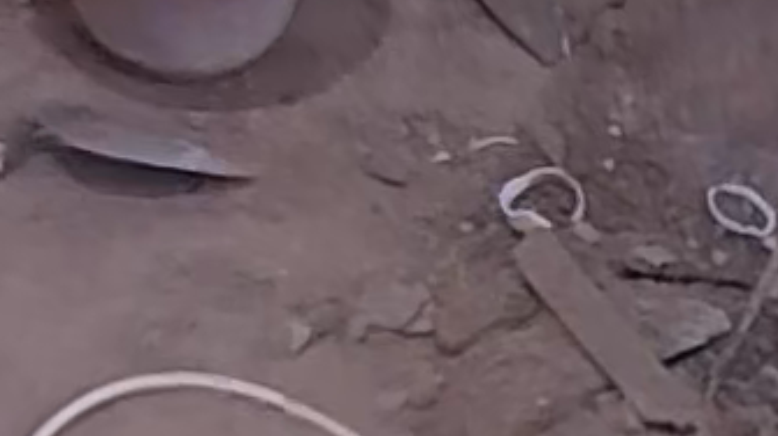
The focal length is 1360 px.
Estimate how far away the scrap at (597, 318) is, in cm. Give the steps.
Edge pixels: (520, 239), (689, 430)
True size ≈ 16.3 cm
Size in pixels = √((689 − 520)² + (430 − 239)²) = 255 px
Depth = focal length × true size / size in pixels = 1360 × 16.3 / 255 = 86.9 cm
